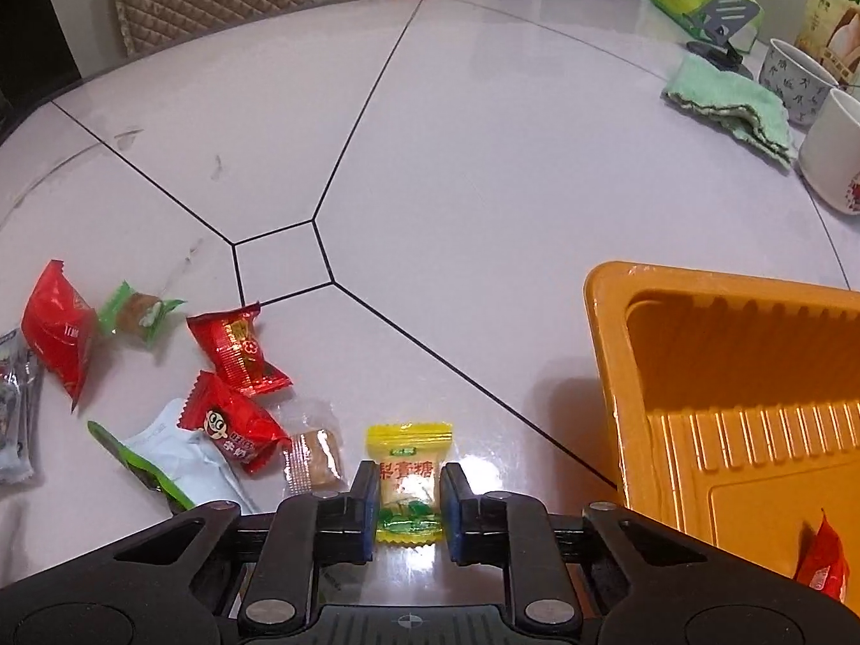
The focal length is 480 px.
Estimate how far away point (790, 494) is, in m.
0.167
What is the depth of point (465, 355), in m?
0.205
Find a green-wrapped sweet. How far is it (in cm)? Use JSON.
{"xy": [137, 315], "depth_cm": 19.6}
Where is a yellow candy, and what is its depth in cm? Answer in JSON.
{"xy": [409, 478], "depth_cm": 16.8}
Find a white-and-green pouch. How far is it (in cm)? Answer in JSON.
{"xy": [172, 460], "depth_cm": 16.2}
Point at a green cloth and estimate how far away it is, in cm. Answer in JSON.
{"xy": [729, 107], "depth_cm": 28.0}
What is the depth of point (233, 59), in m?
0.345
